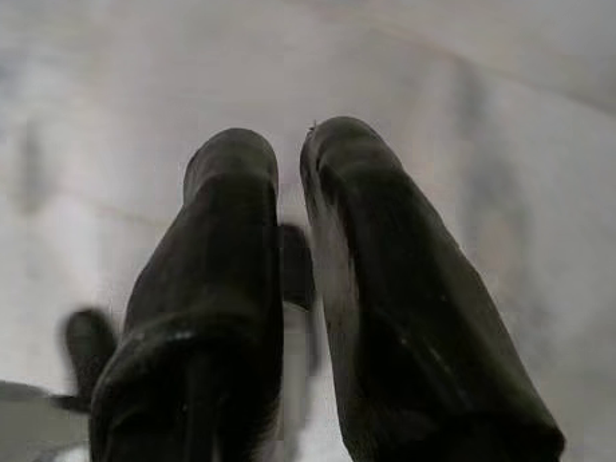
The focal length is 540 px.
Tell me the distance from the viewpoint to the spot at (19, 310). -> 64.2 cm.
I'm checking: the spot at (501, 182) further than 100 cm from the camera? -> No.
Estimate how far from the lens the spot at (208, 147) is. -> 10.0 cm.
